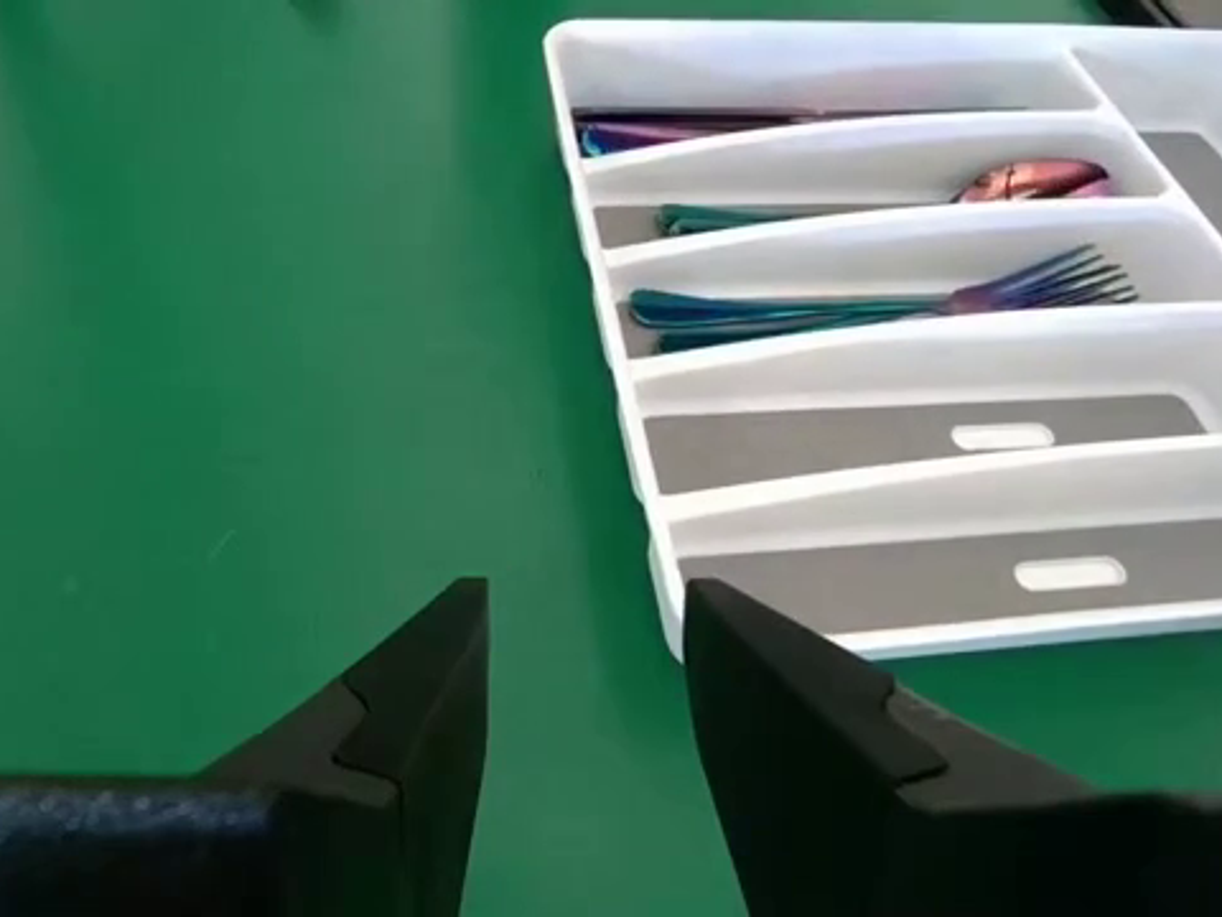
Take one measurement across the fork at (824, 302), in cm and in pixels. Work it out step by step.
Actual size ≈ 21.5 cm
Edge pixels: (638, 321), (1125, 274)
Size in the image = √((1125 - 638)² + (321 - 274)²) = 489 px
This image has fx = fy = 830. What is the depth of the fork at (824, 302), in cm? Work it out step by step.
Depth = focal length × actual size / size in the image = 830 × 21.5 / 489 = 36.5 cm
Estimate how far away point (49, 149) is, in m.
0.369
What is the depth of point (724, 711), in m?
0.090
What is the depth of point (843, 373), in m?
0.315
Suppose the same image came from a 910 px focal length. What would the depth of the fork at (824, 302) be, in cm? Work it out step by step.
Depth = focal length × actual size / size in the image = 910 × 21.5 / 489 = 40.0 cm
